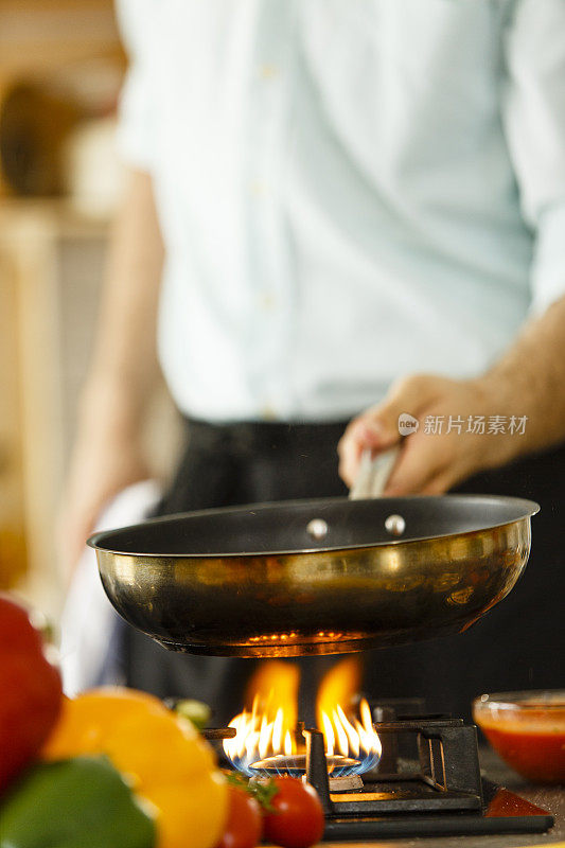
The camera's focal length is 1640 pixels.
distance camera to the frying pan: 96.0 centimeters.
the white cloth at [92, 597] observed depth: 161.7 centimeters.
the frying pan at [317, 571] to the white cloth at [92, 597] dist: 69.4 centimeters.
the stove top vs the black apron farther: The black apron.
